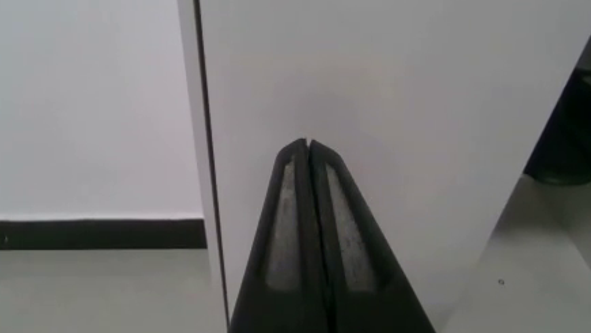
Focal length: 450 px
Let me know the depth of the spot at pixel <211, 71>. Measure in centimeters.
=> ~28.2 centimeters
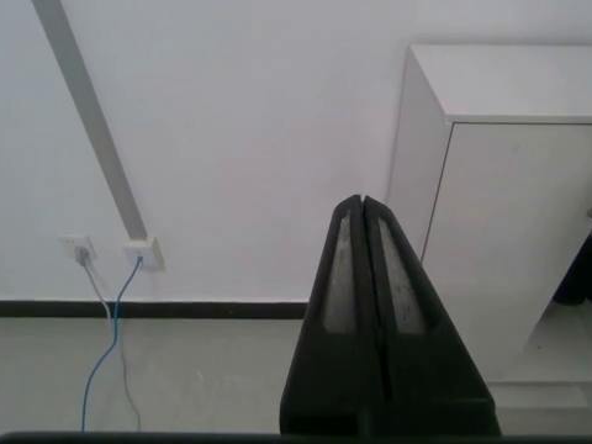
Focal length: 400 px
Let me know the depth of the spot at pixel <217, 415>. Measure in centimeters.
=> ~106.2 centimeters
